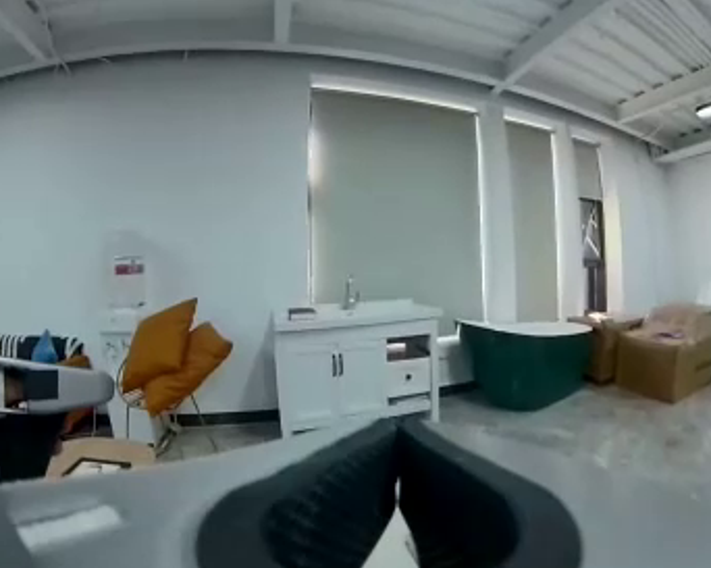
### For this photo, is the spot at (x=173, y=290) or the spot at (x=165, y=450) closer to the camera?
Options: the spot at (x=173, y=290) | the spot at (x=165, y=450)
the spot at (x=165, y=450)

### Can you tell me whether the spot at (x=610, y=371) or the spot at (x=420, y=1) is closer to the camera?
Options: the spot at (x=610, y=371) | the spot at (x=420, y=1)
the spot at (x=420, y=1)

### Can you estimate how far the spot at (x=173, y=290) is from the spot at (x=610, y=371)?
Options: 15.2 feet | 10.3 feet
10.3 feet

### What is the true 3D distance from the spot at (x=165, y=450) to the spot at (x=420, y=1)?
Options: 6.2 feet | 10.2 feet
10.2 feet

### Which object, the spot at (x=321, y=119) or the spot at (x=549, y=254), has more distance to the camera?
Options: the spot at (x=321, y=119) | the spot at (x=549, y=254)
the spot at (x=549, y=254)

